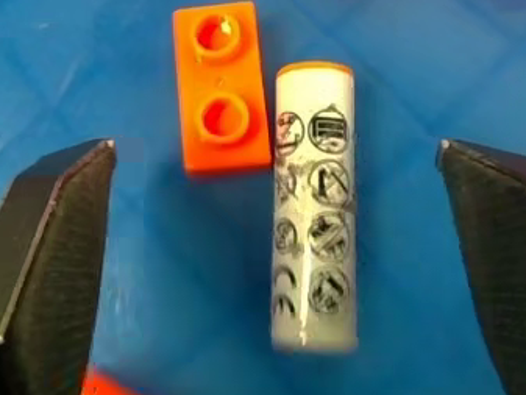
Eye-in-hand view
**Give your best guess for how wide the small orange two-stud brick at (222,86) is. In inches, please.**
From the image, the width of the small orange two-stud brick at (222,86) is estimated at 0.6 inches.

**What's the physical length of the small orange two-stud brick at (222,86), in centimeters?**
The physical length of the small orange two-stud brick at (222,86) comes to roughly 3.3 centimeters.

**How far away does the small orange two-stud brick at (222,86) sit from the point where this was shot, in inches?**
The small orange two-stud brick at (222,86) lies at roughly 4.6 inches from the camera.

